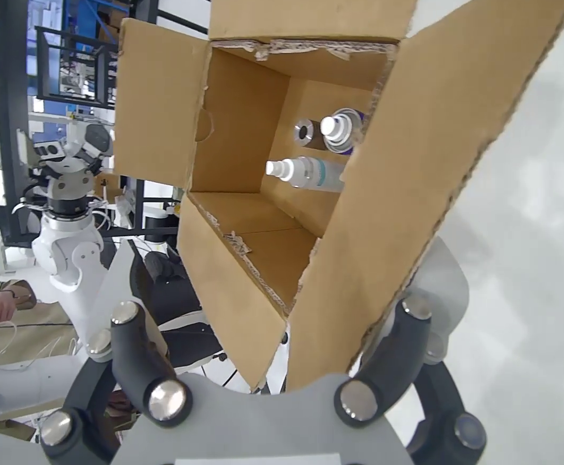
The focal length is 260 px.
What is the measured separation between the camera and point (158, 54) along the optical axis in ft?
1.105

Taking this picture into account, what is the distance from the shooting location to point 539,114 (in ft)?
0.635

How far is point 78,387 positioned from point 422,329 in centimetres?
10.1

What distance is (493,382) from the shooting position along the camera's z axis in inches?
9.69

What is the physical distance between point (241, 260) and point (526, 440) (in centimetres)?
32.6

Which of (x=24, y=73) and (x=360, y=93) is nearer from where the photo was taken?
(x=360, y=93)

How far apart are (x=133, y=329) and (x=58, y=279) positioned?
0.549 meters

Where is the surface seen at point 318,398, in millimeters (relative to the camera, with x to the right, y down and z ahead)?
(9, 41, 66)

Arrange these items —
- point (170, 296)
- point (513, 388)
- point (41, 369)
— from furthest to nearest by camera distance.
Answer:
point (170, 296), point (41, 369), point (513, 388)

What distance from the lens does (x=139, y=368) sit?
6.9 cm

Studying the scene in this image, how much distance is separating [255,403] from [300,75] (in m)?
0.421

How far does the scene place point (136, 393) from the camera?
6.5 cm

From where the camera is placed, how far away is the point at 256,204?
1.535 feet

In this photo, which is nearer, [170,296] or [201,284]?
[201,284]

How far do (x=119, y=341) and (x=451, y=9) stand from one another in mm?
381

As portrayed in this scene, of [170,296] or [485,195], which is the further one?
[170,296]

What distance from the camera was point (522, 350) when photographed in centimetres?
22.6

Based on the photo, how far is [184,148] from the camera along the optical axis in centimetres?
41.0

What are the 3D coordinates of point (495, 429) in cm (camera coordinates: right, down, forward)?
(21.0, 19.5, 24.8)

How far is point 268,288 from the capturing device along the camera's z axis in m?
0.273

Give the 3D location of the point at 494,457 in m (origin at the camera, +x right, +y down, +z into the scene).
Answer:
(0.213, 0.228, 0.250)

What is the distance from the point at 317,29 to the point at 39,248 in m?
0.559

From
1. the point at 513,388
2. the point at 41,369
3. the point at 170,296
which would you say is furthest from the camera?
the point at 170,296
